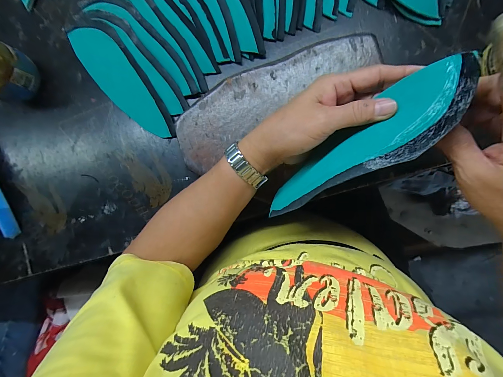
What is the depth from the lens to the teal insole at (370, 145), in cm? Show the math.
Opposite edges: (269, 211), (480, 70)
Real size parallel to the image plane ≈ 23.0 cm
Size in the image = sqrt((480 - 269)^2 + (211 - 70)^2) = 254 px
Focal length ≈ 240 px
Distance = focal length * real size / size in the image = 240 * 23.0 / 254 = 21.7 cm
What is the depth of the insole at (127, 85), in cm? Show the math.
Opposite edges: (77, 17), (159, 137)
Real size parallel to the image plane ≈ 20.5 cm
Size in the image = sqrt((159 - 77)^2 + (137 - 17)^2) = 145 px
Distance = focal length * real size / size in the image = 240 * 20.5 / 145 = 33.9 cm
